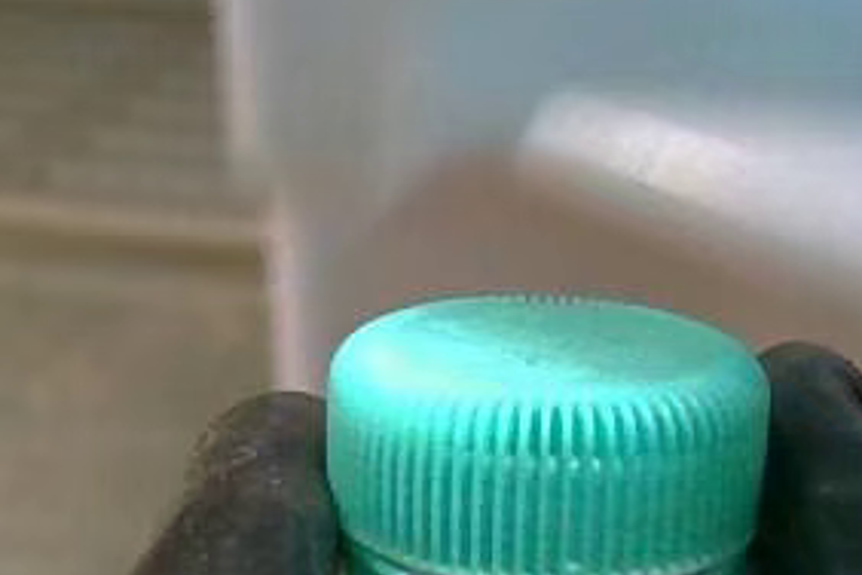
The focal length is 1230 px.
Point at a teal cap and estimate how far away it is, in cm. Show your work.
Location: (545, 457)
Endpoints: (331, 478), (759, 478)
Size in pixels = 759 - 331 = 428 px
Actual size: about 2.7 cm
Depth = focal length * actual size / size in pixels = 1230 * 2.7 / 428 = 7.8 cm
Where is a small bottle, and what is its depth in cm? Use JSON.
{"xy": [591, 512], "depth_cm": 7.2}
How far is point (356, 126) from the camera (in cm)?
12.8
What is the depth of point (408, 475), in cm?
7.5
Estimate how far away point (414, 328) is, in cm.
8.4
